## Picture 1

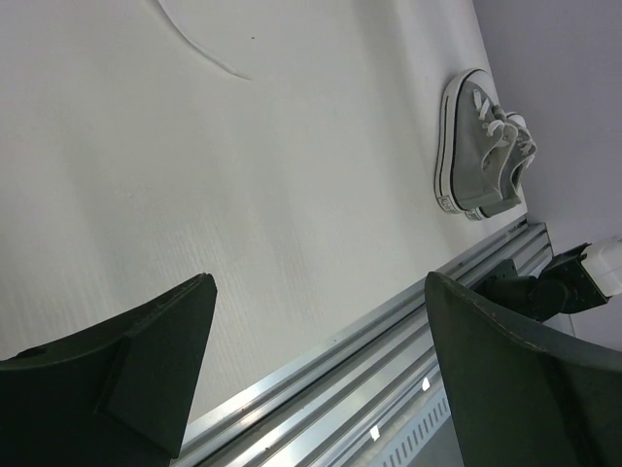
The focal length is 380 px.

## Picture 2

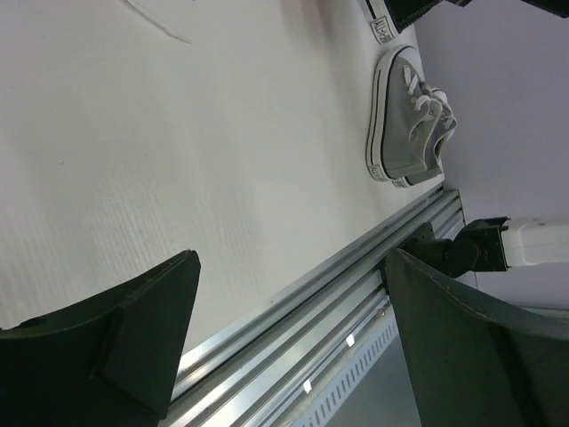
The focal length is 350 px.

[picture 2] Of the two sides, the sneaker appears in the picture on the right.
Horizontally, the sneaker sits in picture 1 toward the right.
